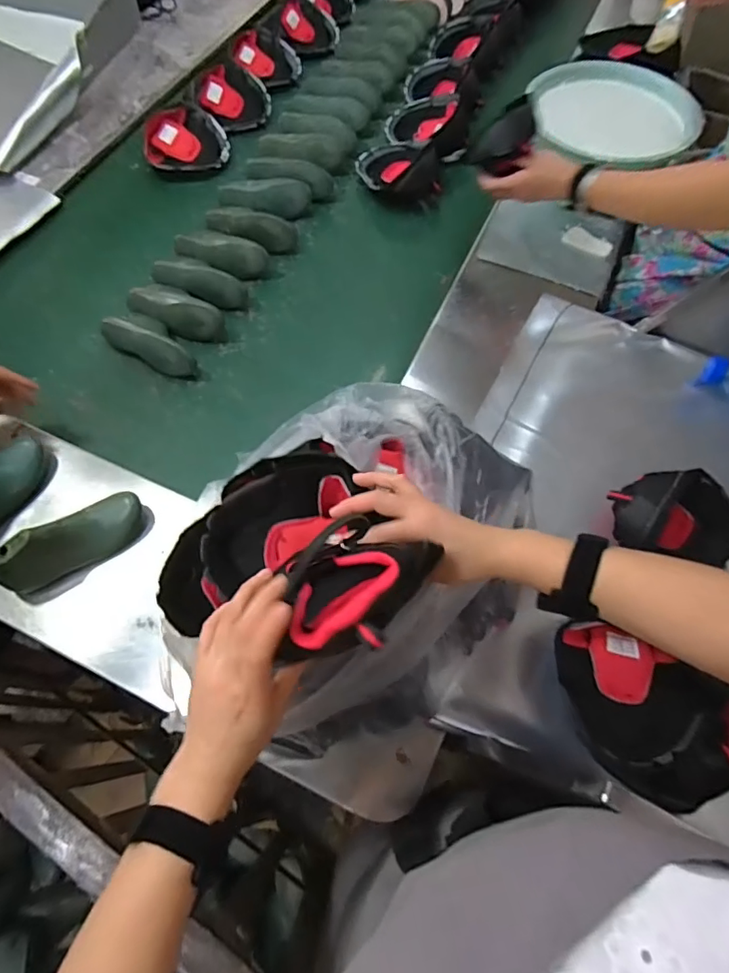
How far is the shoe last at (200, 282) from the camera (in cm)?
90.7
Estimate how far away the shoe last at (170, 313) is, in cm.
88.2
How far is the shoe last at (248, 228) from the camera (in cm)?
96.6
